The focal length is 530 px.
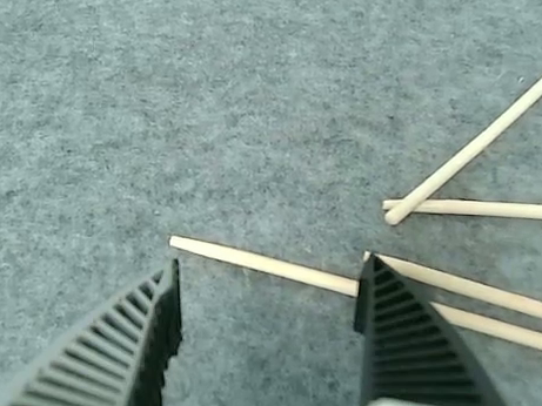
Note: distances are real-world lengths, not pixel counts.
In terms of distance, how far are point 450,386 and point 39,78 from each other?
0.683ft

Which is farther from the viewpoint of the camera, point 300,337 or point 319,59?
point 319,59

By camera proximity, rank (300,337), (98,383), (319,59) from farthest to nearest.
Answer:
(319,59)
(300,337)
(98,383)

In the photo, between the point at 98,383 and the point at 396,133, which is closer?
the point at 98,383

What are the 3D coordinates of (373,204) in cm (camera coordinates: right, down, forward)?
(4.1, 0.1, 21.7)

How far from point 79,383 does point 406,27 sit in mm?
226

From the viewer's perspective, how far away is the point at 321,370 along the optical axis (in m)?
0.187

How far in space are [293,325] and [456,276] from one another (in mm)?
67

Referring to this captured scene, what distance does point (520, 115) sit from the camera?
0.814 feet

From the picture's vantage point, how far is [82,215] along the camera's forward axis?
8.07 inches

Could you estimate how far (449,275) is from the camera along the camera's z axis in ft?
0.672

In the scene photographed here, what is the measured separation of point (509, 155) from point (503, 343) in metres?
0.084

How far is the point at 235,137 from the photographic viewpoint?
223 millimetres

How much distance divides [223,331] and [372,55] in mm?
143

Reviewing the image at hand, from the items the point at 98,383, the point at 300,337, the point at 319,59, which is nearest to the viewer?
the point at 98,383

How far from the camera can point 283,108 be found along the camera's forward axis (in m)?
0.231

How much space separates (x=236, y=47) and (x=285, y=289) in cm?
11.5

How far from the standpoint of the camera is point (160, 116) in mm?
224

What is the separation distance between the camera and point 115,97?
227 millimetres

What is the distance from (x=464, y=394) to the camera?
0.302 ft

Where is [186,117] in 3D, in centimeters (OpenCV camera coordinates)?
(-3.6, -3.7, 22.5)

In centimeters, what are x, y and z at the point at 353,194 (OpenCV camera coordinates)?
(3.3, -0.4, 21.8)

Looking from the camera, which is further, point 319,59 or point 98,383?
point 319,59
